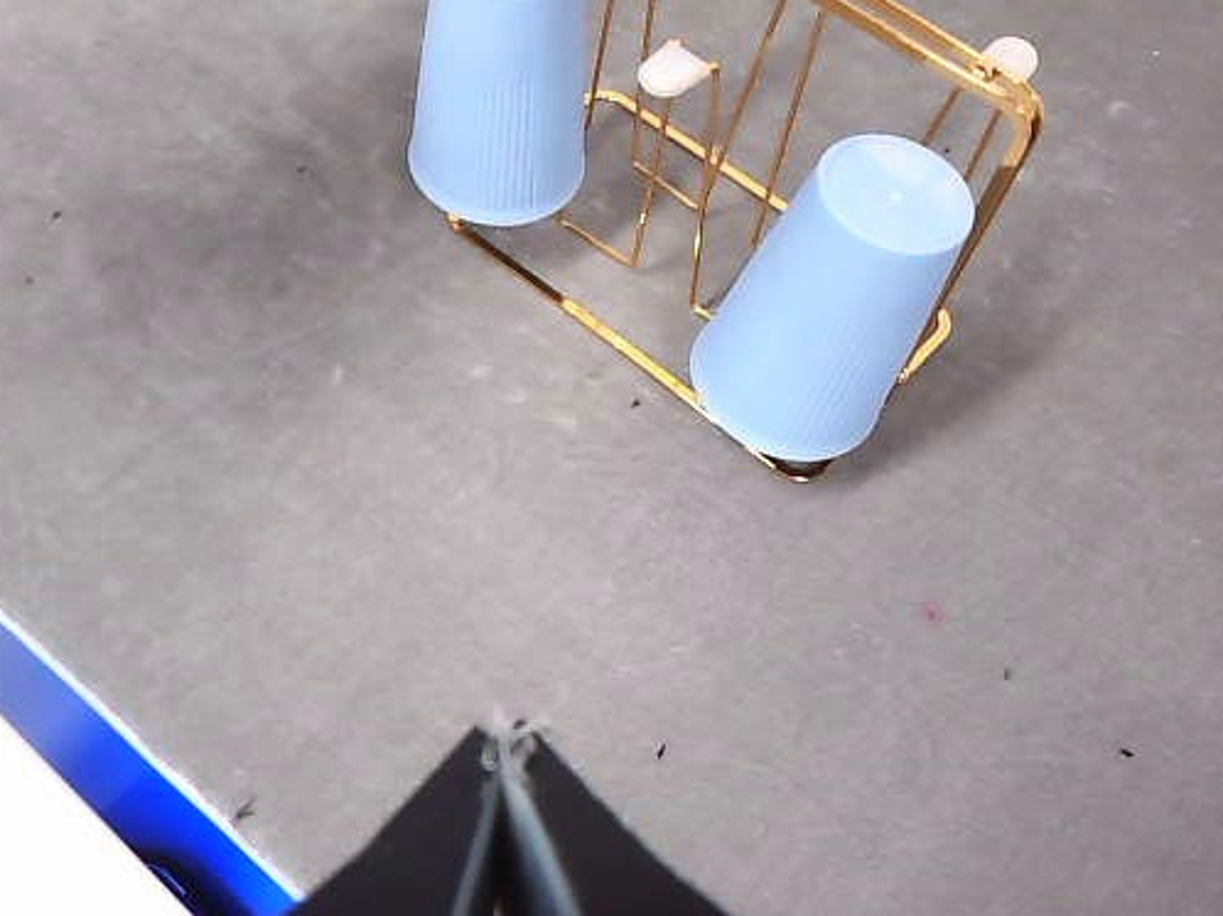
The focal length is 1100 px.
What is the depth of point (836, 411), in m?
0.428
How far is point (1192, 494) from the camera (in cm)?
49.8
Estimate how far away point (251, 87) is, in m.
0.589
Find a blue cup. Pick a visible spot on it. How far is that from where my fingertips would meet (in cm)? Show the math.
Where the fingertips would meet: pixel (512, 752), depth ≈ 13.4 cm
Blue cup: pixel (497, 155), depth ≈ 45.8 cm
Forward = object depth − fingertip depth = 45.8 − 13.4 = 32.4 cm
Right of the fingertips ≈ -0.7 cm
Down from the fingertips ≈ -18.4 cm
Straight-line distance = √(forward² + right² + down²) = √(32.4² + (-0.7)² + (-18.4)²) = 37.3 cm
